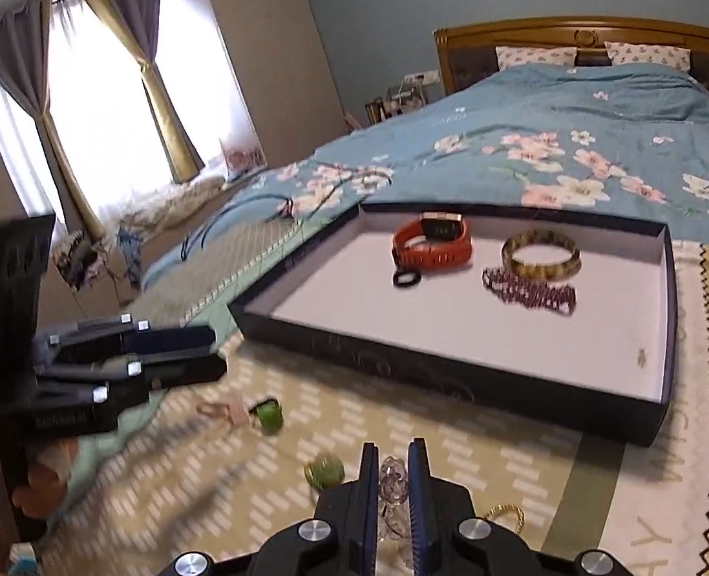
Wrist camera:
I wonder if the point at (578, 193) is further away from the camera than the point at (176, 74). no
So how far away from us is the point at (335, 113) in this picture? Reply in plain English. The z-distance from the camera to the point at (335, 113) is 288.3cm.
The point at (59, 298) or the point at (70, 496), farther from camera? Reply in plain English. Depth comparison of the point at (59, 298) and the point at (70, 496): the farther is the point at (59, 298).
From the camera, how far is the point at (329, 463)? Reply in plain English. The point at (329, 463) appears at a camera distance of 18.1cm.
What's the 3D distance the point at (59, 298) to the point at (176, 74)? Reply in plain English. distance from the point at (59, 298) to the point at (176, 74) is roughly 161.9cm
